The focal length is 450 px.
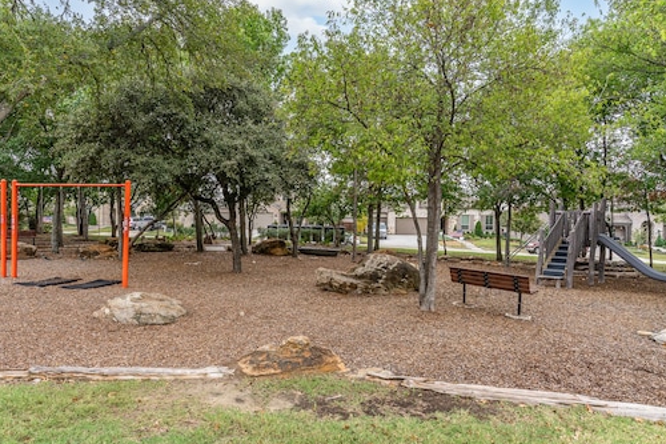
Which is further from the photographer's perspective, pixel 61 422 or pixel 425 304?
pixel 425 304

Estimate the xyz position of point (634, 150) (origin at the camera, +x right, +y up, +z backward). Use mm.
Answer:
(6730, 1584, -10472)

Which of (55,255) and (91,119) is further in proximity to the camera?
(55,255)

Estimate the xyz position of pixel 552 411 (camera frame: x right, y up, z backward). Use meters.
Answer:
(1.97, -1.71, -4.04)

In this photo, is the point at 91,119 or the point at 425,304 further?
the point at 91,119

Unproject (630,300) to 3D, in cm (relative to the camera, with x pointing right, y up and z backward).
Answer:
(677, -181, -1047)

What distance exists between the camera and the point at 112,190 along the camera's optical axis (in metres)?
22.6

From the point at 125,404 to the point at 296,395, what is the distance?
152 centimetres

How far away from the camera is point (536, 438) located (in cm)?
348

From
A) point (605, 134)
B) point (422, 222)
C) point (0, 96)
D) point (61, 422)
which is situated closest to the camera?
point (61, 422)

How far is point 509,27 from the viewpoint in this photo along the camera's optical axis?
715 cm

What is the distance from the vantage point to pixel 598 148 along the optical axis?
15306 mm

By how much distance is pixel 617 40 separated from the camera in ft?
37.7

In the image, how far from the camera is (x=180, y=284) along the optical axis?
1048 centimetres

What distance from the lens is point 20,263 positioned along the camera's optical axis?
13.6 metres

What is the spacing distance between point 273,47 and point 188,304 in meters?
14.5

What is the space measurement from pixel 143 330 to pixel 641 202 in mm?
17352

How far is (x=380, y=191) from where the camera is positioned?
17817 millimetres

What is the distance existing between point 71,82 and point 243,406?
26.2 feet

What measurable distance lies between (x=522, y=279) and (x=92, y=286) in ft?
28.9

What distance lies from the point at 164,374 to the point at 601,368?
16.6 feet

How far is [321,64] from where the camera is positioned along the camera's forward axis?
26.2ft

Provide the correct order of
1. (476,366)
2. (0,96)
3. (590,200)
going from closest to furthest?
(476,366)
(0,96)
(590,200)
